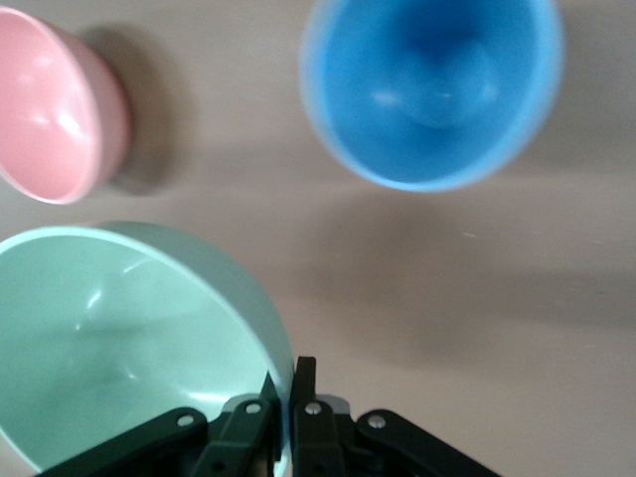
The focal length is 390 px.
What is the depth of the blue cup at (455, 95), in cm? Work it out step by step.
Physical size ~ 14.8 cm
Edge pixels: (303, 95), (556, 95)
Size in the image = 556 - 303 = 253 px
Distance = focal length * physical size / size in the image = 390 * 14.8 / 253 = 22.8 cm
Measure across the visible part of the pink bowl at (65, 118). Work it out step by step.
Physical size ~ 11.9 cm
Edge pixels: (65, 32), (65, 203)
Size in the image = 203 - 32 = 171 px
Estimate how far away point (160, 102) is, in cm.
29.6
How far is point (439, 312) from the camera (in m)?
0.27
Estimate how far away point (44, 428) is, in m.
0.15
